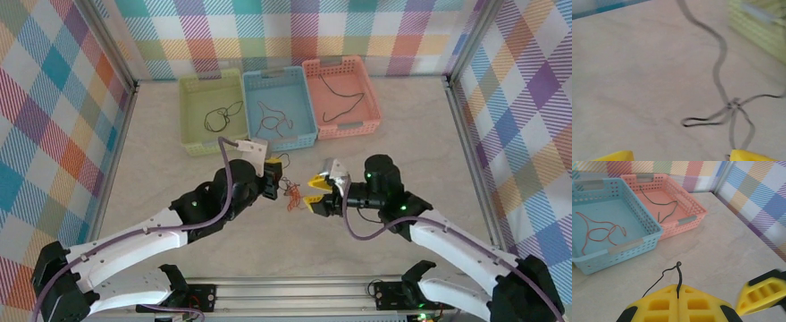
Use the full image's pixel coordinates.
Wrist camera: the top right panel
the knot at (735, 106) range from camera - 0.350 m
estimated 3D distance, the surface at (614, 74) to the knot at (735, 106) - 0.234 m
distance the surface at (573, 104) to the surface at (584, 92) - 0.030 m
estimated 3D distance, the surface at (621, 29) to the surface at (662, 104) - 0.273 m
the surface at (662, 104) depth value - 0.367 m
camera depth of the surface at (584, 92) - 0.406 m
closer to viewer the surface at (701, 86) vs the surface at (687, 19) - the surface at (701, 86)
